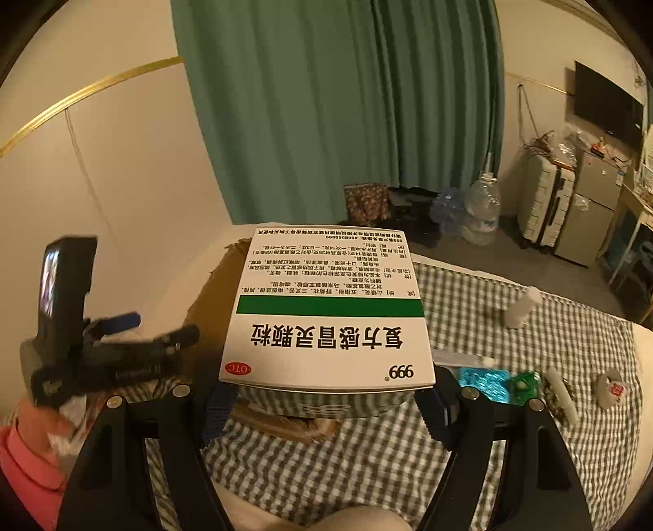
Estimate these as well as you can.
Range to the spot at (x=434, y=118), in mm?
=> about 1511 mm
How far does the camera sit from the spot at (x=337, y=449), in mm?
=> about 293 mm
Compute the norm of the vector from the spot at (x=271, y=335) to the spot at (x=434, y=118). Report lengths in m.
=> about 2.044 m
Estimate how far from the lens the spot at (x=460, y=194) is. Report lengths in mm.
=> about 1492 mm
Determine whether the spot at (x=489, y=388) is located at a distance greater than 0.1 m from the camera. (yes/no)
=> yes
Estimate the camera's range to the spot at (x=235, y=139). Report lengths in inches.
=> about 28.1 in
